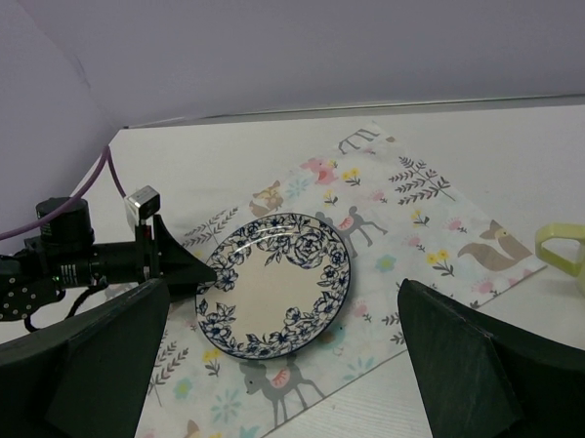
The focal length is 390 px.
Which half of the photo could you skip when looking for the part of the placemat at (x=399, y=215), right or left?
left
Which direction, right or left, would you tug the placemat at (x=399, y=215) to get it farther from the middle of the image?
right
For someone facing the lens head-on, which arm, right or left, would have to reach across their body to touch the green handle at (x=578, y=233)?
right
